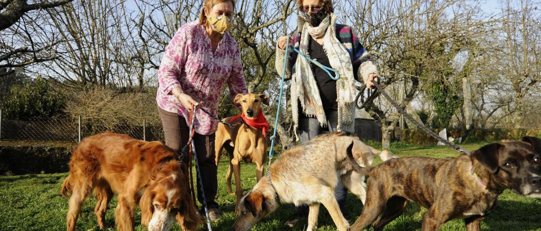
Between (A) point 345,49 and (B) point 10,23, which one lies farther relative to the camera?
(B) point 10,23

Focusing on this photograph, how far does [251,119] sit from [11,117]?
10001mm

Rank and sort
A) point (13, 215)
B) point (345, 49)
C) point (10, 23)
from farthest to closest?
point (10, 23), point (13, 215), point (345, 49)

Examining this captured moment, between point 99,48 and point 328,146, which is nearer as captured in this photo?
point 328,146

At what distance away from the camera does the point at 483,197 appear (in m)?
2.82

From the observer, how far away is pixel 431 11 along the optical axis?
12.0m

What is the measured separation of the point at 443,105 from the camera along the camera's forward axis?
2406cm

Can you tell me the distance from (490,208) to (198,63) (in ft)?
9.44

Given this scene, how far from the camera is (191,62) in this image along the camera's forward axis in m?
3.96

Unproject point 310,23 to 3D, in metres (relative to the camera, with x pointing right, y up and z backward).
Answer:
(0.43, 0.99, -4.18)

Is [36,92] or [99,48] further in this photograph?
[99,48]

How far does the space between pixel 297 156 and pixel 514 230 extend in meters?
2.31

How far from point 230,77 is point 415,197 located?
2.42 meters

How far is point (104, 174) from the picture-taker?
389 centimetres

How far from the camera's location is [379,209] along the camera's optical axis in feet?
11.2

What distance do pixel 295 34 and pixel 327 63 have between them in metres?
0.54

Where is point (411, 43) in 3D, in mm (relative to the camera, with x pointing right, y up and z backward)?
(4553, 2309, -12488)

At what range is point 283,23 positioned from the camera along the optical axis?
1134 centimetres

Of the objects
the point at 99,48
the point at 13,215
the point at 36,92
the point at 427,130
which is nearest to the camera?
the point at 427,130

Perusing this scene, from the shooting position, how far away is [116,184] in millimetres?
3700

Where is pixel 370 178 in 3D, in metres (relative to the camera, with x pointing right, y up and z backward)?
(0.91, -0.58, -3.54)

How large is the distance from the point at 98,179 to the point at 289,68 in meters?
2.37

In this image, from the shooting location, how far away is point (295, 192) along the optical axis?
13.3ft
